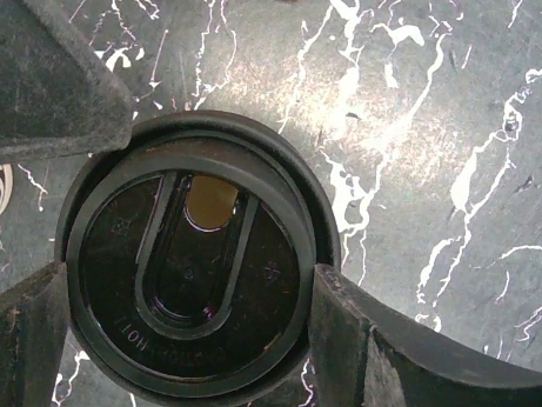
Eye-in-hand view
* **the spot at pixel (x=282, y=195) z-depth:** 13 cm
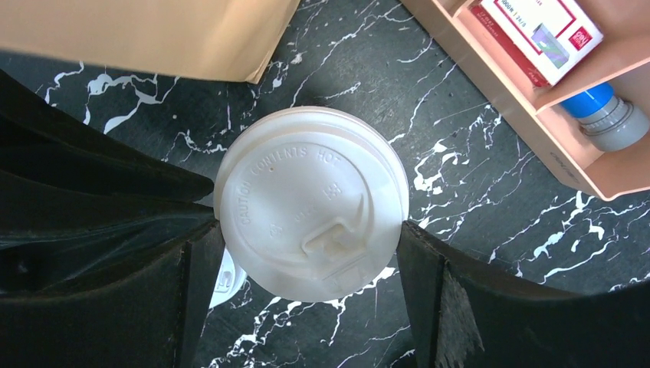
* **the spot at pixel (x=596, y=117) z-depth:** 22 cm
